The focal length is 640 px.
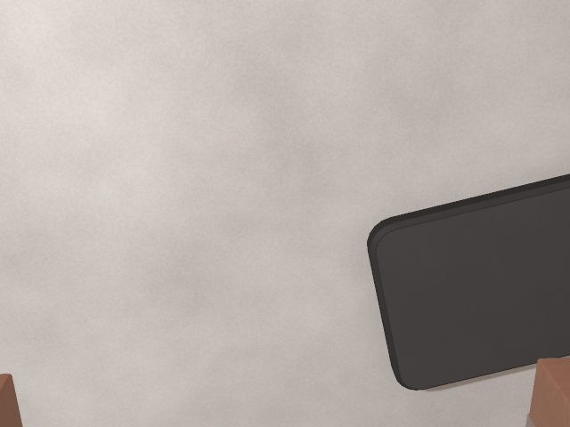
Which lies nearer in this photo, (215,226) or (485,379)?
(215,226)

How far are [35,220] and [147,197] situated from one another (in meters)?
0.037

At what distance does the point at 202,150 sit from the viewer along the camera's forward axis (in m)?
0.205

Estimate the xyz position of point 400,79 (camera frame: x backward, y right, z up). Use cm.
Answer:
(-20.0, 3.6, 4.2)

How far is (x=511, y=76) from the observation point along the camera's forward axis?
20.2 centimetres

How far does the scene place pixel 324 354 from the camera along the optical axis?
0.237m

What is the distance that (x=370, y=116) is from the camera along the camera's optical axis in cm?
20.4

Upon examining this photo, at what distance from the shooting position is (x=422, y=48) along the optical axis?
0.647 ft

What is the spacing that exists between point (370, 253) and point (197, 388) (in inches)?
3.27

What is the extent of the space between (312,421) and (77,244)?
0.111 metres

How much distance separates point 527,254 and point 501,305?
2.0 cm

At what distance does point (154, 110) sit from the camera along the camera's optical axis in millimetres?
199

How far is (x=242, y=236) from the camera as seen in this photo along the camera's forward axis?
21.7cm

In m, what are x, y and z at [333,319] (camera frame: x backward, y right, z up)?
(-0.232, 0.017, -0.038)

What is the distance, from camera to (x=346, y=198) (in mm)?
214
